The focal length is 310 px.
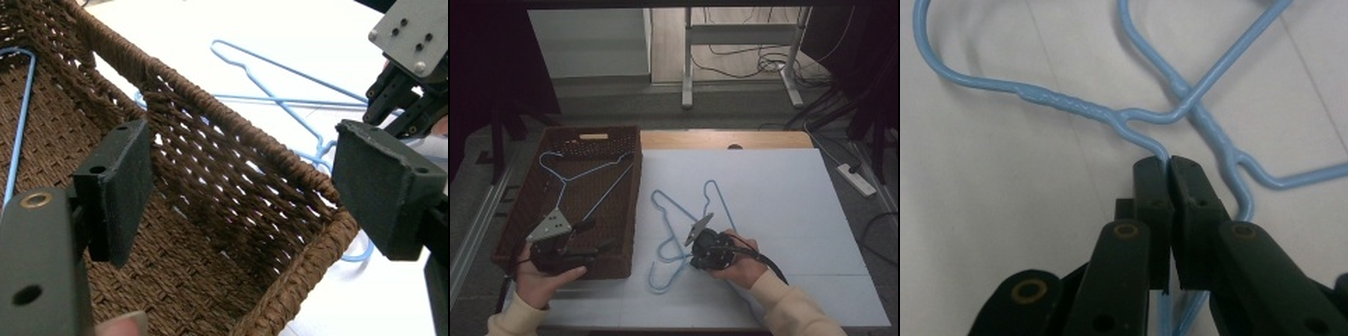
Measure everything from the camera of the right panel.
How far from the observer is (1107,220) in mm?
113

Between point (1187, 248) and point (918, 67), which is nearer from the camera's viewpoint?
point (1187, 248)

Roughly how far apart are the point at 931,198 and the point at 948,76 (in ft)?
0.155

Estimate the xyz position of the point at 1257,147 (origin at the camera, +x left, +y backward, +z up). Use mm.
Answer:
(-50, -111, 8)

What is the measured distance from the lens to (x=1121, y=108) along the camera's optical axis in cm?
11.7

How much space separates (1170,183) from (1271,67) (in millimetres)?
66

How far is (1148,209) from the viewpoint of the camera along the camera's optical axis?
73 millimetres

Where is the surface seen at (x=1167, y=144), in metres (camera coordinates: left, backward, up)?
(-0.017, -0.114, 0.009)

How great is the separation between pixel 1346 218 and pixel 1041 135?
11.6 centimetres

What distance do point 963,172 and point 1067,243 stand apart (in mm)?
49

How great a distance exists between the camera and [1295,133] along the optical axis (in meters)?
0.111

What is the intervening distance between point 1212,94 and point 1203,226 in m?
0.062

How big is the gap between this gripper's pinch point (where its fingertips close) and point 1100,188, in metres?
0.022

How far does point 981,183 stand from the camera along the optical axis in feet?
0.387

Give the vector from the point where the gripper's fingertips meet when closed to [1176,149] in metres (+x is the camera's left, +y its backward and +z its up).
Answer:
(-0.006, -0.002, 0.013)

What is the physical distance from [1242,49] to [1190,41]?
0.020 m

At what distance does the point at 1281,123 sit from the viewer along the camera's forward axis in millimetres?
112

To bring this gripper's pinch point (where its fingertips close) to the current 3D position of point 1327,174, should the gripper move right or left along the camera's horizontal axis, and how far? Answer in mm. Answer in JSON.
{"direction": "right", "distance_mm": 60}

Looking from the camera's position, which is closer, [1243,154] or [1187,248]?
[1187,248]

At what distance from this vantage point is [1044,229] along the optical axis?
114 mm

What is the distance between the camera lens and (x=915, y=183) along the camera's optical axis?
12.0cm

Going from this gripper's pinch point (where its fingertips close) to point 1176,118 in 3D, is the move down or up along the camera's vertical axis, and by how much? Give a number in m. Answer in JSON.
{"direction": "up", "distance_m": 0.025}

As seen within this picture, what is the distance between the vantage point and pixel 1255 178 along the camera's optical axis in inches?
4.34

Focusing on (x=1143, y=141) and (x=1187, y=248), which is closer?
(x=1187, y=248)

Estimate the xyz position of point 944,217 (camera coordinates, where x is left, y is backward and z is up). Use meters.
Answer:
(0.068, -0.118, -0.019)
